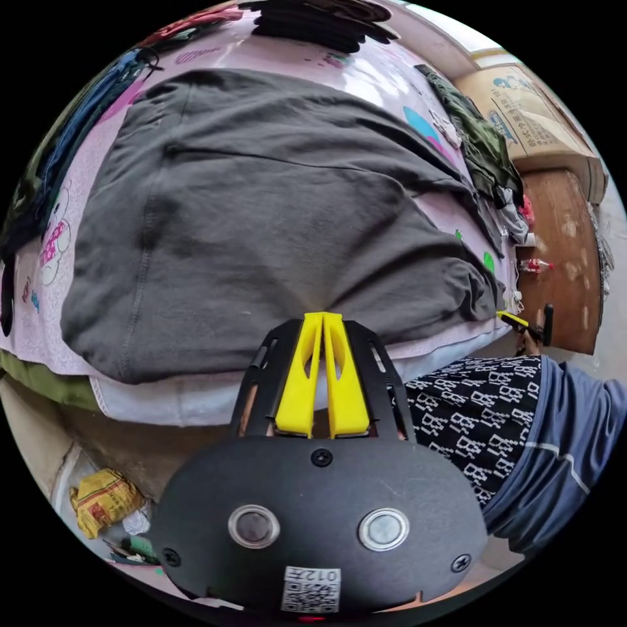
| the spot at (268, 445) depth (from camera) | 1.9 in |
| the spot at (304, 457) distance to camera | 1.9 in |
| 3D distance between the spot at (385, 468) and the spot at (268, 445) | 1.5 in |
